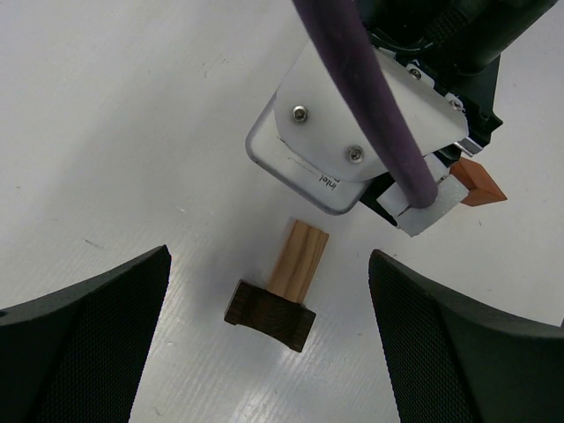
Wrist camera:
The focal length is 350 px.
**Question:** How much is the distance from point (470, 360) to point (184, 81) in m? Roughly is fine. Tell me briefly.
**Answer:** They're about 0.28 m apart.

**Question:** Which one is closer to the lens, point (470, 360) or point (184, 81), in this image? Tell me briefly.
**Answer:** Point (470, 360) is closer to the camera.

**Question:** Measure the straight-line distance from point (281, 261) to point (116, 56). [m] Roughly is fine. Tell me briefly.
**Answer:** 0.21 m

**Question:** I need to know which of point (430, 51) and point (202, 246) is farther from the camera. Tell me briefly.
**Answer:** Point (202, 246) is more distant.

